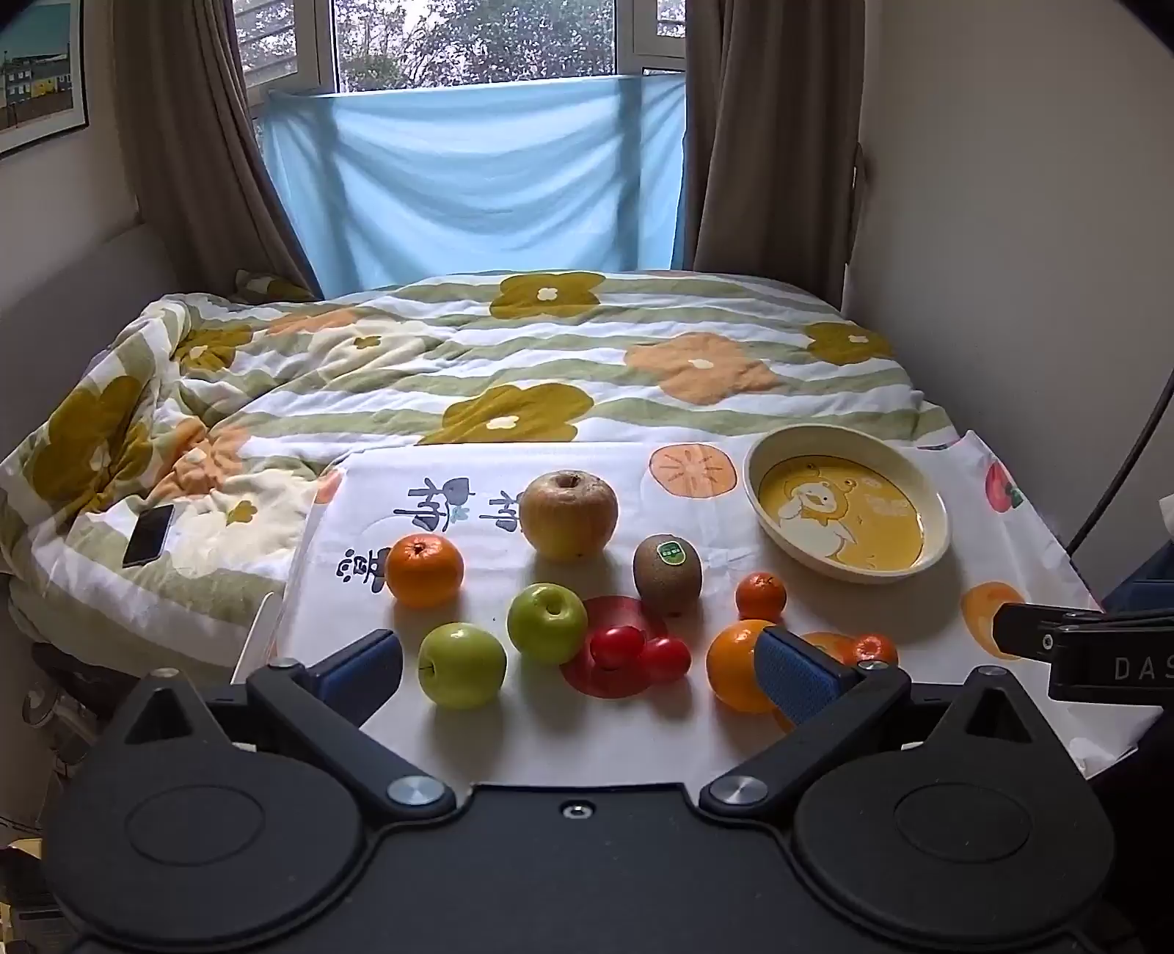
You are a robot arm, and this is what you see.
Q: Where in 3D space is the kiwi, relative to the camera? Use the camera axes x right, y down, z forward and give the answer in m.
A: 0.061, 0.038, 0.374
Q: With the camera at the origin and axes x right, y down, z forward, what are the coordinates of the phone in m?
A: -0.693, 0.057, 0.674
